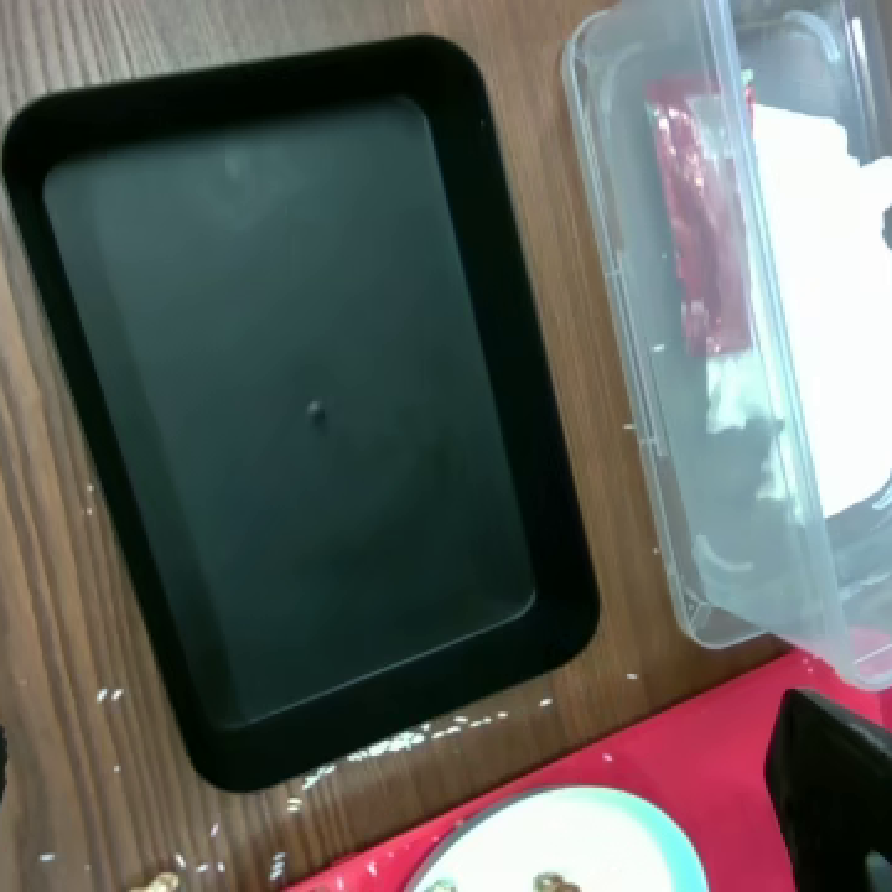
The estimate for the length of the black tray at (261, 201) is 11.2 in.
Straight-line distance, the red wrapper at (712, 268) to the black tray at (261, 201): 8.6 in.
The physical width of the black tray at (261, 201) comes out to 7.7 in.
